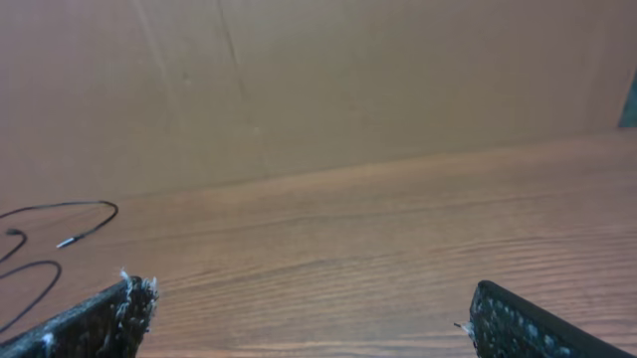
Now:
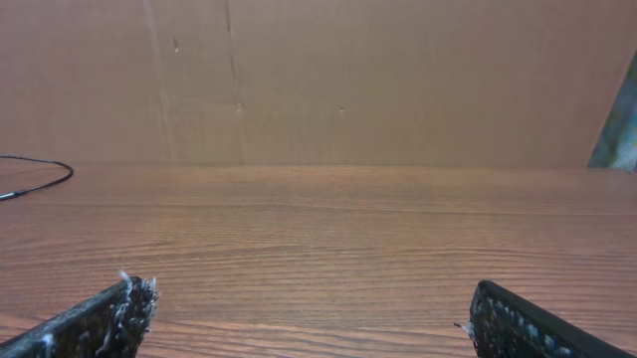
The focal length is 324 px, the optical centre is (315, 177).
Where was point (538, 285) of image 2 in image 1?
[570, 272]
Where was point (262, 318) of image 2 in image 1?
[308, 336]
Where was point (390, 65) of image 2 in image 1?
[396, 61]
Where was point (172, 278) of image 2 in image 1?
[223, 306]
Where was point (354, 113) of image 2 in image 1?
[367, 114]
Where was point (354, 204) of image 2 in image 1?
[379, 206]
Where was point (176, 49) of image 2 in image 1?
[188, 82]
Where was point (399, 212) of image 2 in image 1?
[424, 209]
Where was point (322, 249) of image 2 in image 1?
[355, 258]
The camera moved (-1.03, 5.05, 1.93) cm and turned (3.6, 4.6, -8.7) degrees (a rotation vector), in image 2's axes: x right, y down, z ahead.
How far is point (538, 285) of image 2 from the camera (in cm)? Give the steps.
Match in image 1: (570, 272)
Lens distortion: small
With the camera's turn undone = (570, 272) rotated by (-3.6, -4.6, 8.7) degrees = (518, 323)
Shift in y = 323 − 285 = 38 px
Pixels from centre = 323 − 177 = 146 px
Depth = (focal length × move down − pixels from centre × move ahead) / shift = (324 × 5.05 − 146 × 1.93) / 38 = (1636.2 − 281.78) / 38 = 1354.42 / 38 = 35.6 cm
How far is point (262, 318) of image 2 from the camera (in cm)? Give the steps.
Match in image 1: (308, 336)
Lens distortion: small
With the camera's turn undone = (308, 336) rotated by (-3.6, -4.6, 8.7) degrees = (255, 358)
Shift in y = 358 − 318 = 40 px
Pixels from centre = 358 − 177 = 181 px
Depth = (focal length × move down − pixels from centre × move ahead) / shift = (324 × 5.05 − 181 × 1.93) / 40 = (1636.2 − 349.33) / 40 = 1286.87 / 40 = 32.2 cm
